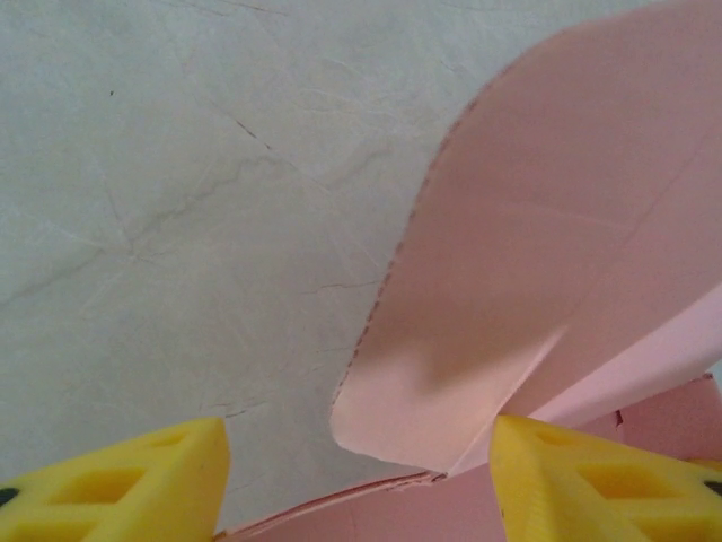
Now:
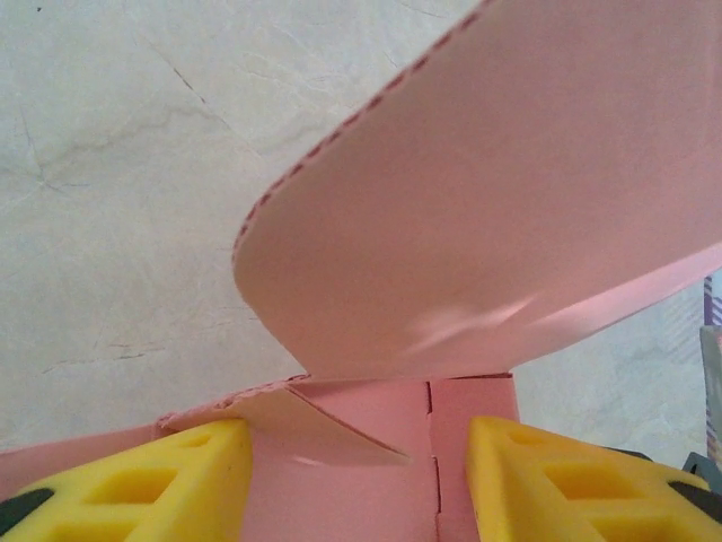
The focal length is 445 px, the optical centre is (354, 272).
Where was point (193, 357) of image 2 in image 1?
[293, 406]
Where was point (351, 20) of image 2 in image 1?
[401, 35]
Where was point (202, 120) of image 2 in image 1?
[270, 166]
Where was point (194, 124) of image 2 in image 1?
[263, 172]
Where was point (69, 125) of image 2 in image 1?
[150, 197]
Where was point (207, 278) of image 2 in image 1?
[295, 324]
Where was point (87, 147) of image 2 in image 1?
[168, 214]
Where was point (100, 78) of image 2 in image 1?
[172, 145]
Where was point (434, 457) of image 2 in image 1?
hidden
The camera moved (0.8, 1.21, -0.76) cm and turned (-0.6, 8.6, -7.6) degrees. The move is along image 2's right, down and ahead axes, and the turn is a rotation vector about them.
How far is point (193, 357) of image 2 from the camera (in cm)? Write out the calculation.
Match in image 1: (293, 406)
Lens distortion: small
Corrected for the turn = (293, 406) rotated by (0.6, -8.6, 7.6) degrees = (206, 392)
Parallax in y = 392 - 357 = 35 px
Pixels from centre = 392 - 272 = 120 px
Depth = (focal length * move down - pixels from centre * move ahead) / parallax = (445 * 1.21 - 120 * (-0.76)) / 35 = (538.45 - (-91.2)) / 35 = 629.65 / 35 = 18.0 cm
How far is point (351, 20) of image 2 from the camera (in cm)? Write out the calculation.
Match in image 1: (401, 35)
Lens distortion: small
Corrected for the turn = (401, 35) rotated by (0.6, -8.6, 7.6) degrees = (365, 35)
Parallax in y = 35 - 20 = 15 px
Pixels from centre = 35 - 272 = -237 px
Depth = (focal length * move down - pixels from centre * move ahead) / parallax = (445 * 1.21 - (-237) * (-0.76)) / 15 = (538.45 - 180.12) / 15 = 358.33 / 15 = 23.9 cm
